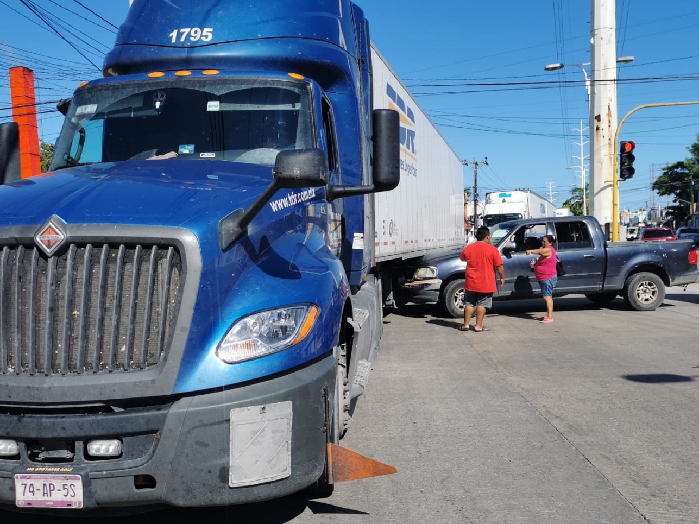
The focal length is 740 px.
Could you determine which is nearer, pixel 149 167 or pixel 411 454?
pixel 149 167

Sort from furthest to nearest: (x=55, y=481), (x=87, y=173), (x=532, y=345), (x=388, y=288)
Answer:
(x=388, y=288), (x=532, y=345), (x=87, y=173), (x=55, y=481)

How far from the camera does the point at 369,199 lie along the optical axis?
8.10 meters

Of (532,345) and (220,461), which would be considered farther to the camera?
(532,345)

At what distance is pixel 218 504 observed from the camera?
333cm

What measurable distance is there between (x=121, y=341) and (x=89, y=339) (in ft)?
0.47

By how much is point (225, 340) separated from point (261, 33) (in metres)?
3.88

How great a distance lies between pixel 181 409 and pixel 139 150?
2575 millimetres

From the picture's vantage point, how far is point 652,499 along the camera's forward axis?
14.4 ft

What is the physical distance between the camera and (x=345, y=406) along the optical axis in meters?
4.70

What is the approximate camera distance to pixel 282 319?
3.54 m

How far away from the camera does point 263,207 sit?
3803mm

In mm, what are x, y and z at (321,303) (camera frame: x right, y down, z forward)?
(-143, 214, 3806)

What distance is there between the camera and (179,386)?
3.27 meters

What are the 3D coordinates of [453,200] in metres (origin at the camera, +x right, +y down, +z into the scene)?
(2.91, -1.72, 20.87)

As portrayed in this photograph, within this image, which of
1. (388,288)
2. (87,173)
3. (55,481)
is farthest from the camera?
(388,288)

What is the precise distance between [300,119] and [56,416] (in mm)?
2935

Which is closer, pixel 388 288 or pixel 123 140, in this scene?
pixel 123 140

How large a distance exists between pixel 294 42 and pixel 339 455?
3950 millimetres

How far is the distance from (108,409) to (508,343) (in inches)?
325

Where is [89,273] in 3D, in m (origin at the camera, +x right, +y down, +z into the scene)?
(-1.20, 0.06, 3.39)

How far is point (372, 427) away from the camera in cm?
619

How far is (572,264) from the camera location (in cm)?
1447
